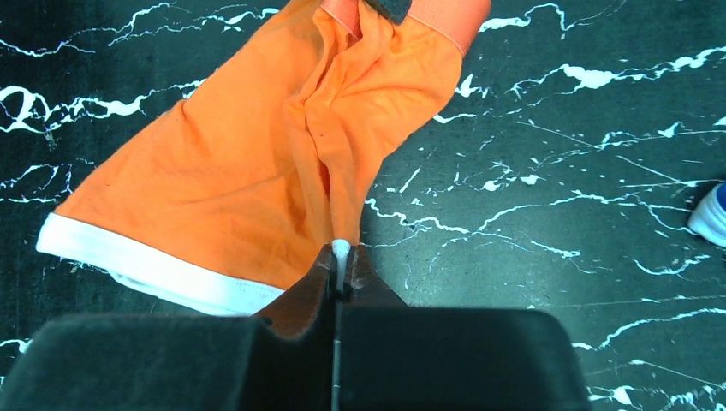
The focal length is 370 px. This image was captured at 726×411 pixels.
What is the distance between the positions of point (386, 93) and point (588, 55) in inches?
4.91

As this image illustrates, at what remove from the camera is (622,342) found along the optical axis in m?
0.20

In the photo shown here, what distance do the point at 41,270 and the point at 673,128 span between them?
362 mm

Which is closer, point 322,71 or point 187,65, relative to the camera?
point 322,71

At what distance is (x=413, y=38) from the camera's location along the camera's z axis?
0.18 metres

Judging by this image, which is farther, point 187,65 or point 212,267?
point 187,65

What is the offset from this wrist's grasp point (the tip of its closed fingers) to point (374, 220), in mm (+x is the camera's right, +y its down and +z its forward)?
(14, -12, 55)

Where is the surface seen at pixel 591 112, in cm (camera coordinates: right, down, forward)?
(12.8, -5.4, 20.7)

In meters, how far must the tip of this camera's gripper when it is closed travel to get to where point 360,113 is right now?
0.07

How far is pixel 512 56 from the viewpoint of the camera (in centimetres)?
21.0

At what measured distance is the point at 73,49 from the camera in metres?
0.21

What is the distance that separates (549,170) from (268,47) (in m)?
0.17

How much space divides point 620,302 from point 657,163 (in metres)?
0.08

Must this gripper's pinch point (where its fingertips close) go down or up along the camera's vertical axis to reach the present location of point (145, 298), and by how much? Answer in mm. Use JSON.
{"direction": "down", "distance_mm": 31}

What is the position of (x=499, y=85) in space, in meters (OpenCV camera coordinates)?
(0.077, -0.070, 0.209)

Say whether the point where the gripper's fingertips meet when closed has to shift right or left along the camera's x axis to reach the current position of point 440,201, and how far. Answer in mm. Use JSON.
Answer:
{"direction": "right", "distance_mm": 50}

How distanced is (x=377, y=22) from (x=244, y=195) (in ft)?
0.34

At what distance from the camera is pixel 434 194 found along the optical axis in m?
0.20

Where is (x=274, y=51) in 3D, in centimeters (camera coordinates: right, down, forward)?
(-4.7, -8.2, 19.3)

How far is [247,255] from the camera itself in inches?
7.38

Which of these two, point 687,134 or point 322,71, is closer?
point 322,71

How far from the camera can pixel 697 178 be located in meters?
0.20

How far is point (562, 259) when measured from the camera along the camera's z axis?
0.20 meters

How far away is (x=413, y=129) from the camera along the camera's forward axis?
189mm

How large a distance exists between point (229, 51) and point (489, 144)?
0.16m
